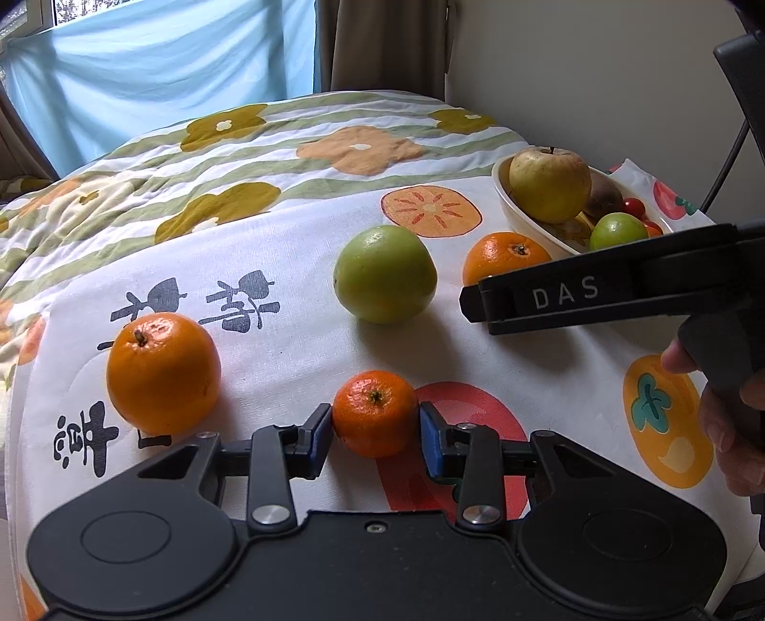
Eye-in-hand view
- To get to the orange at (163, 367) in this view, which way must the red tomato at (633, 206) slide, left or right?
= left
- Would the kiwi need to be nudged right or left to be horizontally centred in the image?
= left
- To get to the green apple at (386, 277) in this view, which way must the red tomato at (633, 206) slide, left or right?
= left
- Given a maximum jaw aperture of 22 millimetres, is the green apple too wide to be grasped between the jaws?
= yep
